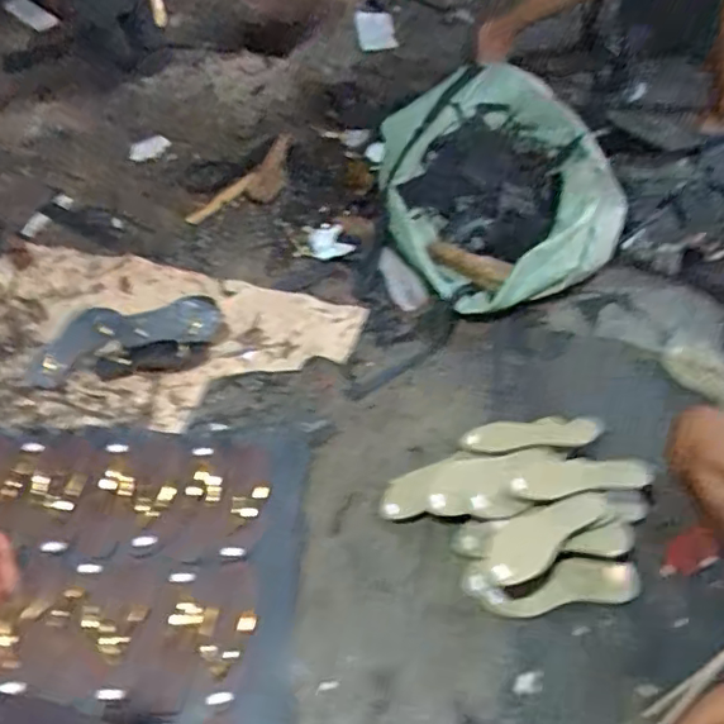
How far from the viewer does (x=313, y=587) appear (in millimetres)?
1215

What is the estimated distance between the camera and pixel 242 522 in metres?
1.278

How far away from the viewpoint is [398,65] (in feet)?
7.950

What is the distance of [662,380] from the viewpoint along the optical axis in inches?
56.22

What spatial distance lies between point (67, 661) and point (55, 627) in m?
0.067

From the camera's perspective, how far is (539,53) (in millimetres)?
2155

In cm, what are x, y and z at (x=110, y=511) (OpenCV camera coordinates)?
(-45.8, 27.3, 129.0)

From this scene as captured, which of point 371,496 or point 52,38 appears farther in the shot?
point 52,38

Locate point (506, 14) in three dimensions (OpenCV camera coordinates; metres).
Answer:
(0.419, -1.004, 2.046)

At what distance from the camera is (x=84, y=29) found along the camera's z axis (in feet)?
7.785

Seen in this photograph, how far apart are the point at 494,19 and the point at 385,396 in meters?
1.343

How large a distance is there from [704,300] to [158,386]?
1177 mm

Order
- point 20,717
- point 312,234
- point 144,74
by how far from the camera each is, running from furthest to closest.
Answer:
1. point 144,74
2. point 312,234
3. point 20,717

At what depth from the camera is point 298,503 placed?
1.301m

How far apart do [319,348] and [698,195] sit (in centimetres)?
115.4

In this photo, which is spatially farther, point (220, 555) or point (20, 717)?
point (220, 555)

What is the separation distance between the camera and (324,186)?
1989mm

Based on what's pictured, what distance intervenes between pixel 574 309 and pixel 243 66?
1.475 m

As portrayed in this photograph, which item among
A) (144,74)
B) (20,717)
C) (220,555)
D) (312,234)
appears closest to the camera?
(20,717)

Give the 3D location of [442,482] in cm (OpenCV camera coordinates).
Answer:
(14.3, 21.5, 125.8)

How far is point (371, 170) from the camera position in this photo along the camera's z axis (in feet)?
6.277

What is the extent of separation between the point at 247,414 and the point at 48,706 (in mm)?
603

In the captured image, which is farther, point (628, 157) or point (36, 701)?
point (628, 157)
